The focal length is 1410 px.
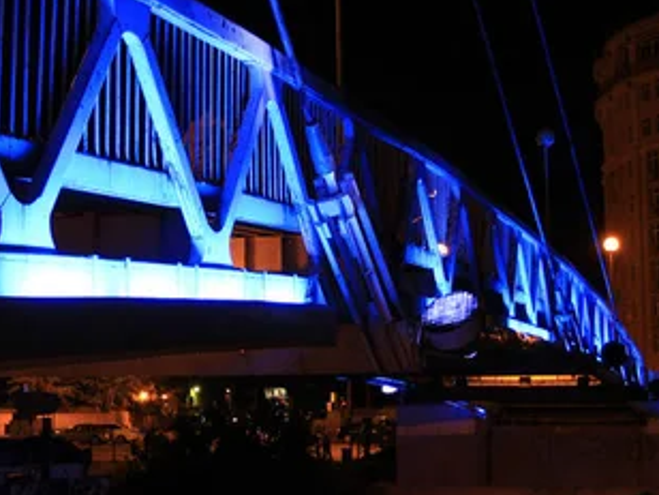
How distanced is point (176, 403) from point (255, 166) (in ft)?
129

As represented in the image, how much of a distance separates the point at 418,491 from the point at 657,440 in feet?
22.5

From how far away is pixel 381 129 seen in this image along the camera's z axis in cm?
2507

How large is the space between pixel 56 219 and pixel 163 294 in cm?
332

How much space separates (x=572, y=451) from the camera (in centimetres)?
3784

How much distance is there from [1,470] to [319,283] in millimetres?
5983

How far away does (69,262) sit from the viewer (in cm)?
1431

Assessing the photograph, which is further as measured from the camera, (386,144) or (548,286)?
(548,286)

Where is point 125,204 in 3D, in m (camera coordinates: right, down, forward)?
(-2.55, -0.53, 17.53)

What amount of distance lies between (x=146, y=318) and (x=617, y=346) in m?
43.6

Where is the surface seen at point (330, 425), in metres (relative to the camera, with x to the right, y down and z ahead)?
(0.04, 7.93, 63.18)

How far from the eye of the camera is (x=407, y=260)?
2722cm

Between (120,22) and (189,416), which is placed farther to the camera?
(189,416)

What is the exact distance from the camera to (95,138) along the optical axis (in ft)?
52.5

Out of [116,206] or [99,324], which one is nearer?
[99,324]

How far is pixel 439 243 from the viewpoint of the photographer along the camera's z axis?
3179 cm

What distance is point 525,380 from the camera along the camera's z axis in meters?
57.0

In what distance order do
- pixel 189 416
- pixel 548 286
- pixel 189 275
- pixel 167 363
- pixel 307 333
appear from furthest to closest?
1. pixel 548 286
2. pixel 189 416
3. pixel 167 363
4. pixel 307 333
5. pixel 189 275

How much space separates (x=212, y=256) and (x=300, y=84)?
4.27 m

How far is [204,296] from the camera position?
17.7 meters

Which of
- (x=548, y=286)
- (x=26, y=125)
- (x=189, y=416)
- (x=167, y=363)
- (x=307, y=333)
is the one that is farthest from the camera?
(x=548, y=286)

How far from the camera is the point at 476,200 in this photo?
34.9 meters

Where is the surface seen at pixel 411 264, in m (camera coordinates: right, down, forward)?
(1.64, 0.34, 28.09)
